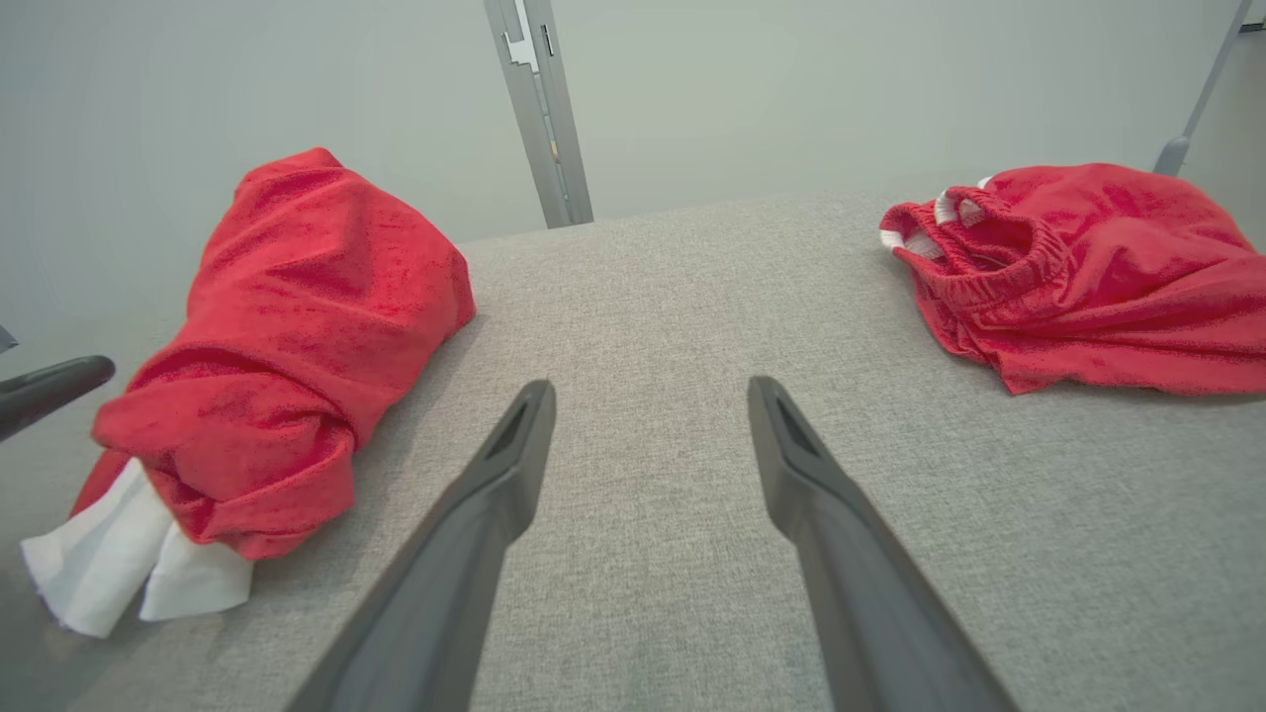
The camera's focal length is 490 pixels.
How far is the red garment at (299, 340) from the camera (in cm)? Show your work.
Physical span ≈ 17.1 cm
Endpoints: (183, 528), (390, 194)
Span in pixels = √((390 - 183)² + (528 - 194)²) = 393 px
Distance from the camera = focal length × physical span / span in pixels = 490 × 17.1 / 393 = 21.3 cm
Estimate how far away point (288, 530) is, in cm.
16.7
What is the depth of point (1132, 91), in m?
0.667
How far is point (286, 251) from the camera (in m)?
0.207
